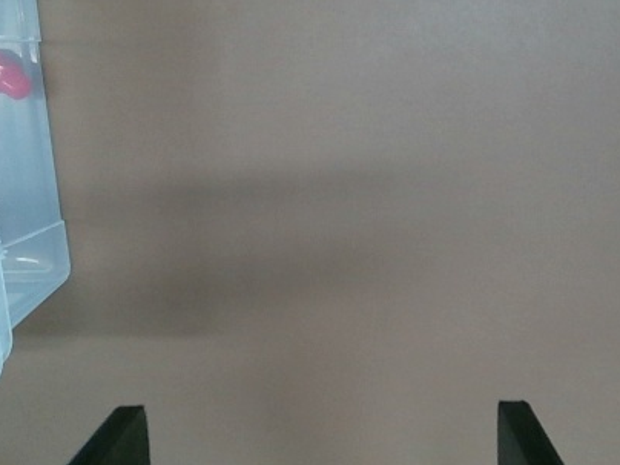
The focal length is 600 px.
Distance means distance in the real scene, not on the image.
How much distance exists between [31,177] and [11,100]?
0.251ft

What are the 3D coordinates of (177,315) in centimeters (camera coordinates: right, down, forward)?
(-14.6, 9.1, 68.2)

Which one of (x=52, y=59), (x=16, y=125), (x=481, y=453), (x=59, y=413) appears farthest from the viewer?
(x=59, y=413)

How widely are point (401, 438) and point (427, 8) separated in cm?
47.1

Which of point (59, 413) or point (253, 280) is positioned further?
point (59, 413)

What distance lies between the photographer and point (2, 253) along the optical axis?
562mm

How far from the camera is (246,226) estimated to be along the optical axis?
0.646 m

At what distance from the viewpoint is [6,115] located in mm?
575

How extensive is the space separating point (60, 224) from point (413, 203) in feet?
1.238

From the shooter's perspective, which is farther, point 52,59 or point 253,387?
point 253,387

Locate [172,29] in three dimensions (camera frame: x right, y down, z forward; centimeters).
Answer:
(-13.9, -20.6, 60.4)

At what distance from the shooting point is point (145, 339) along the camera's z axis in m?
0.694

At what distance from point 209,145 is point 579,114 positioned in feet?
1.248

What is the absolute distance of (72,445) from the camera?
29.20 inches

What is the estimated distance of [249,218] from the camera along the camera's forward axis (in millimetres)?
643

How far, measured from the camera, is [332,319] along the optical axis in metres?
0.660

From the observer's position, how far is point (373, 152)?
0.608 m

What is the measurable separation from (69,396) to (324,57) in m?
0.487

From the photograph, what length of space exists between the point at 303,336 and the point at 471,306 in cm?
18.8

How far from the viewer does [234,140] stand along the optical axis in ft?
2.050

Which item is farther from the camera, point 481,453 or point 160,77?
point 481,453

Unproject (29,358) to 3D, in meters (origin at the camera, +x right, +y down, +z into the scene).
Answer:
(-0.320, 0.143, 0.719)

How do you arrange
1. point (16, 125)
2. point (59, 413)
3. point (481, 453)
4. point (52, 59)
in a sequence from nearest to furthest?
1. point (16, 125)
2. point (52, 59)
3. point (481, 453)
4. point (59, 413)
